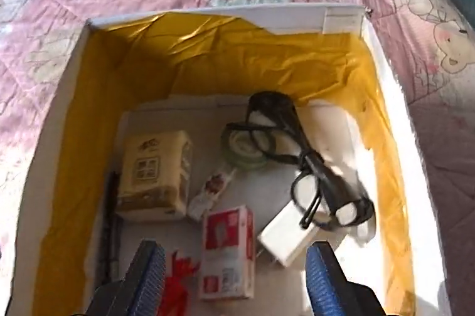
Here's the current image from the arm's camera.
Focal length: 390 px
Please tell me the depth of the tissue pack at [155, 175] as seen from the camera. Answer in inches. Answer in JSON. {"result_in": 11.9}
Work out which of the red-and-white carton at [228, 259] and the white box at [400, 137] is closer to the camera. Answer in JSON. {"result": "white box"}
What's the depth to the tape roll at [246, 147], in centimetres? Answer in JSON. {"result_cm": 33.1}
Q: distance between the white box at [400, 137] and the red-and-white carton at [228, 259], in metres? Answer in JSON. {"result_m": 0.143}
